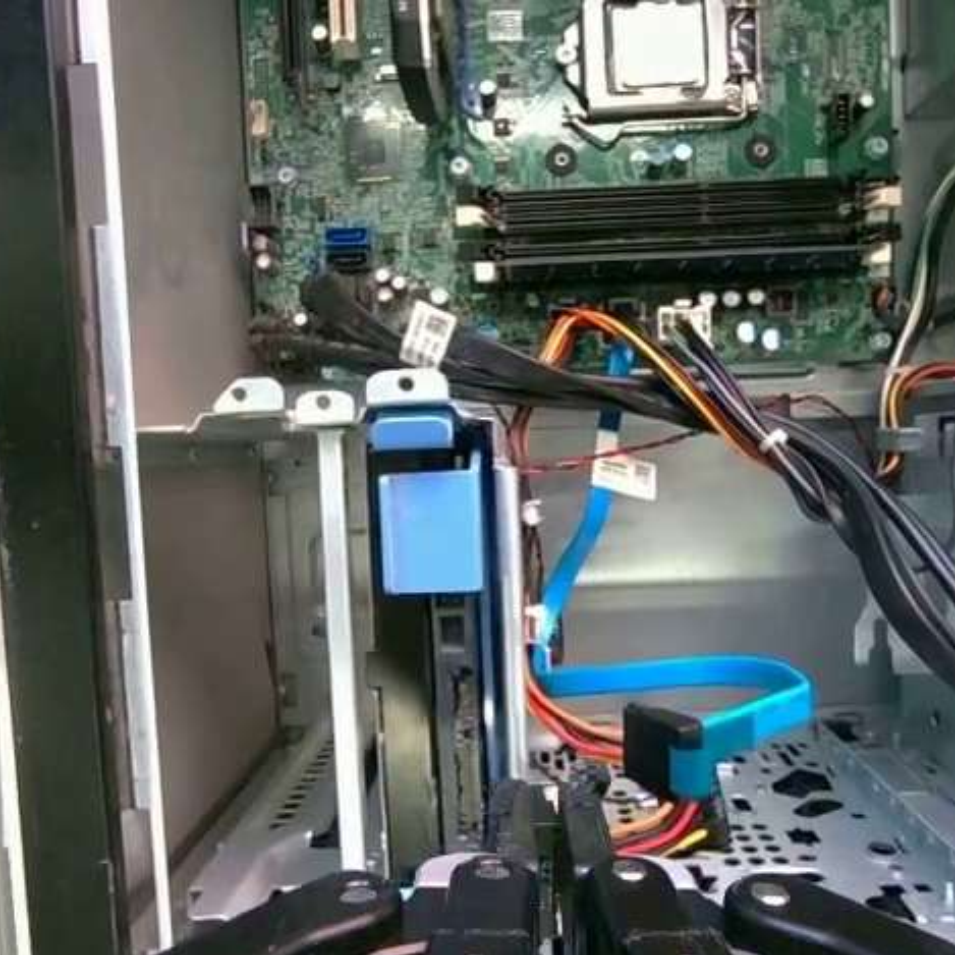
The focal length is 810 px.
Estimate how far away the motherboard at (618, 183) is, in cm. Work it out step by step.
Actual size ≈ 23.9 cm
Endpoints: (249, 183), (894, 183)
Size in pixels = 894 - 249 = 645 px
Distance from the camera = focal length × actual size / size in pixels = 810 × 23.9 / 645 = 30.0 cm
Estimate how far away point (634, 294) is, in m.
0.302
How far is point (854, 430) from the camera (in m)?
0.314
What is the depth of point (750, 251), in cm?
27.0
